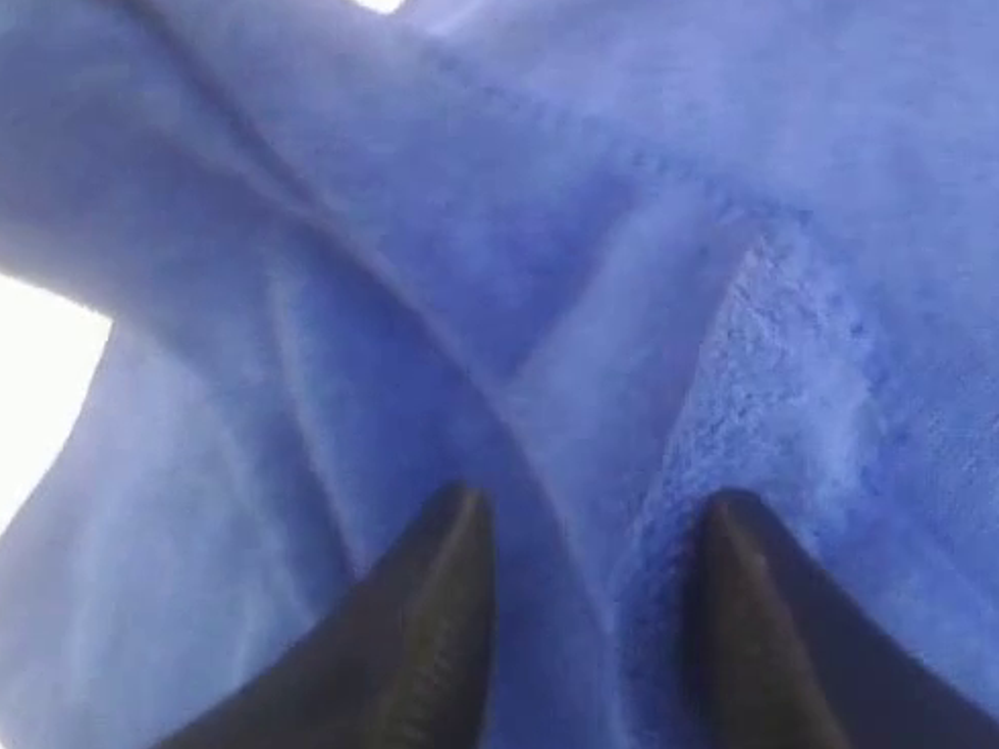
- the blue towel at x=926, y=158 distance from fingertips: 2.8 in
